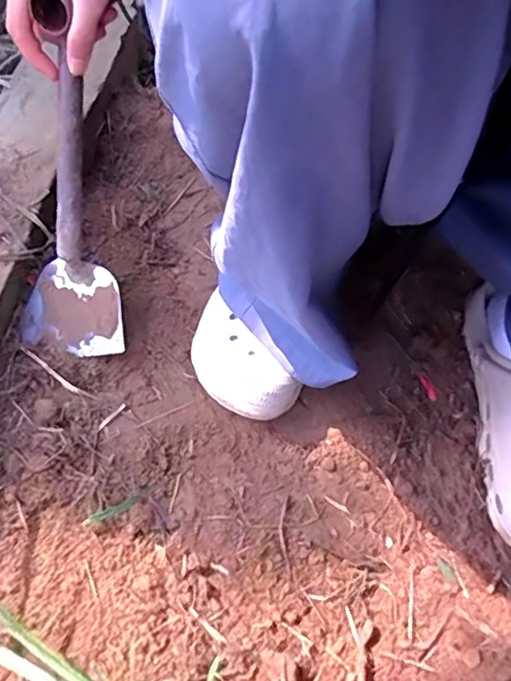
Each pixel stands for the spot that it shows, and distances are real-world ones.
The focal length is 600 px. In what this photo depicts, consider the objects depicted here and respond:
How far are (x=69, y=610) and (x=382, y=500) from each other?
0.258 m

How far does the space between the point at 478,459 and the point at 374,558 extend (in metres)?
0.125

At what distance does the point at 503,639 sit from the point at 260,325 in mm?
297

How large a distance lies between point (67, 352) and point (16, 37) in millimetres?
243

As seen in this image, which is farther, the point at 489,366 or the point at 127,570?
the point at 489,366

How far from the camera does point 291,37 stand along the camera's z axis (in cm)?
17.5

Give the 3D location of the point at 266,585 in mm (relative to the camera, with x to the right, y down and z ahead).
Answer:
(8, 184, 461)

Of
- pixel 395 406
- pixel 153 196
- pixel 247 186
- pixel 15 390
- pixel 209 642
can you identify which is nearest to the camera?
pixel 247 186

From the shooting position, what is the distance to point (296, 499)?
49.7 cm

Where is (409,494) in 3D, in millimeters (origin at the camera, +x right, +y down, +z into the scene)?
(128, 128, 512)

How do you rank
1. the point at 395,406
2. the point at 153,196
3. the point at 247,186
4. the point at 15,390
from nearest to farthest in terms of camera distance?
the point at 247,186 < the point at 15,390 < the point at 395,406 < the point at 153,196

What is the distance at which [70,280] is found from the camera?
0.502 metres

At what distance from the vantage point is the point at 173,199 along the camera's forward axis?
61.9 cm

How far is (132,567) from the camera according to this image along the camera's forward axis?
1.480 feet

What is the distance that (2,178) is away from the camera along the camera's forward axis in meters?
0.521

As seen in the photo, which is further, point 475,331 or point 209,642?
point 475,331

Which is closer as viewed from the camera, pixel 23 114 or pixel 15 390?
pixel 15 390

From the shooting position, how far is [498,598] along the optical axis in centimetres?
48.1

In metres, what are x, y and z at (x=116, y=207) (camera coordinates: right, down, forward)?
(-0.139, -0.133, 0.591)

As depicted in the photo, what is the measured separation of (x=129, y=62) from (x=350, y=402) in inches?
18.61

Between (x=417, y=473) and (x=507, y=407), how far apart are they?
0.091 metres

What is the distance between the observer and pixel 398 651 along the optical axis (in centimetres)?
45.4

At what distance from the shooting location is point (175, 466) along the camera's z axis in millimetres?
500
